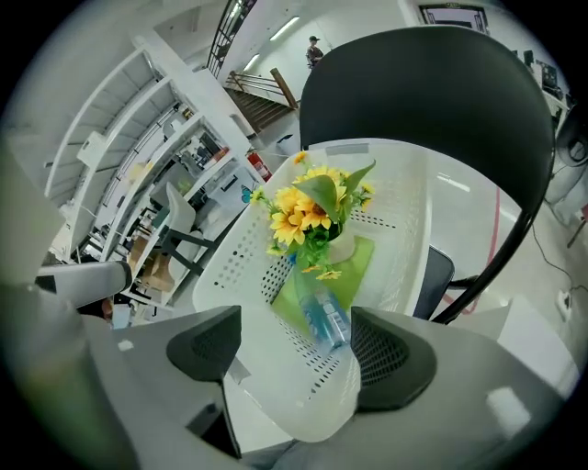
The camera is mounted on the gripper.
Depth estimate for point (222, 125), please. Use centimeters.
Roughly 109.3 centimeters
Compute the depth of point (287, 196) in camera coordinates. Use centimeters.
Roughly 23.5 centimeters
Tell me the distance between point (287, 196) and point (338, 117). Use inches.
Roughly 7.1 inches
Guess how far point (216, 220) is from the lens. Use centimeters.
Roughly 136.3 centimeters
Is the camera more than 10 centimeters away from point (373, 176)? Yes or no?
Yes
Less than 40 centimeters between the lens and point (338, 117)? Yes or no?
Yes
